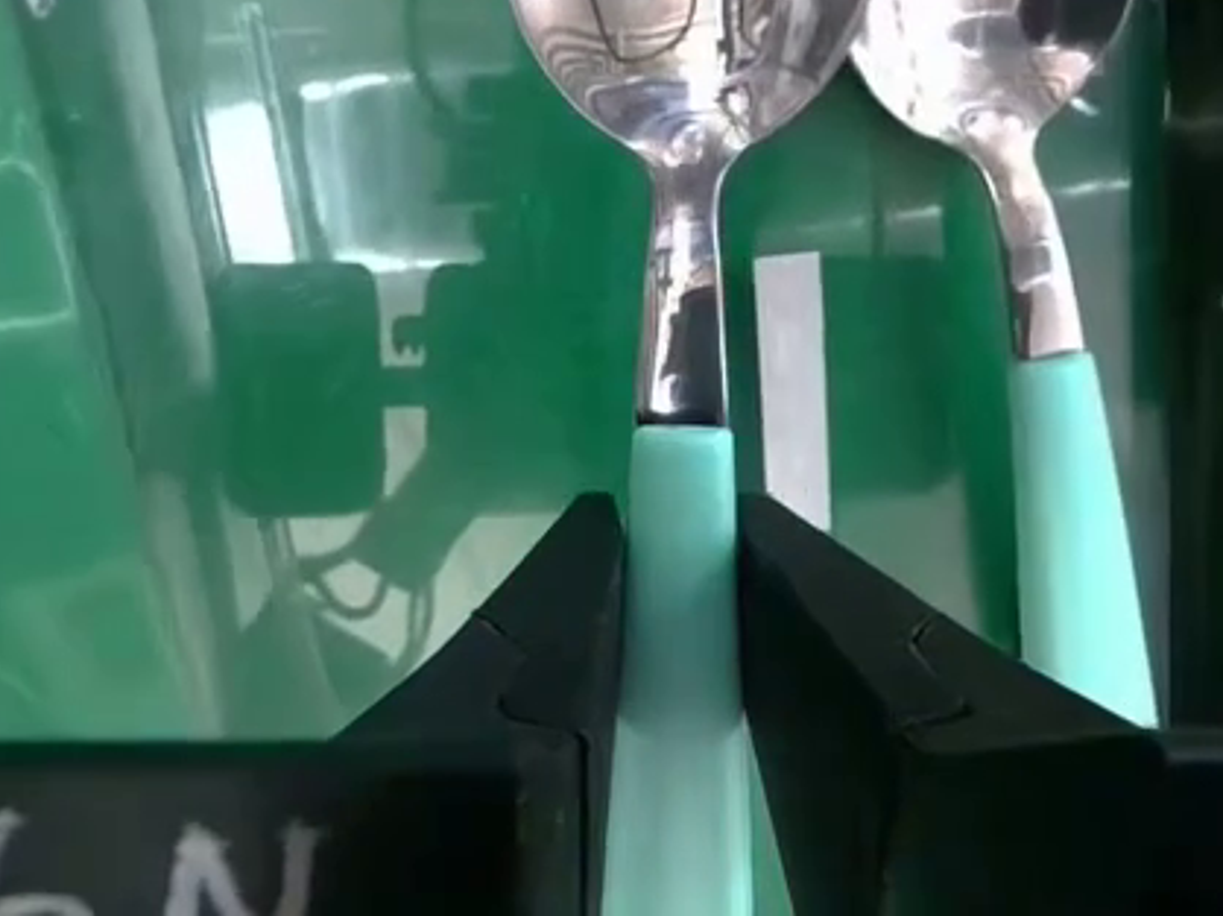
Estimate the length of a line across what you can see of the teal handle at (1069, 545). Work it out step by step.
Real size ≈ 1.4 cm
Endpoints: (1018, 554), (1128, 536)
Size in the image = √((1128 − 1018)² + (554 − 536)²) = 111 px
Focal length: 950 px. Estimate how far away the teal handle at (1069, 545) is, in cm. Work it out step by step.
Depth = focal length × real size ÷ size in the image = 950 × 1.4 ÷ 111 = 12.0 cm
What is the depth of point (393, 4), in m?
0.130
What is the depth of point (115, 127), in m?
0.131
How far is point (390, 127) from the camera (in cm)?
13.3
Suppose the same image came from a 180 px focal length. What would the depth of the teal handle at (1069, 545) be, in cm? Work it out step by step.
Depth = focal length × real size ÷ size in the image = 180 × 1.4 ÷ 111 = 2.3 cm
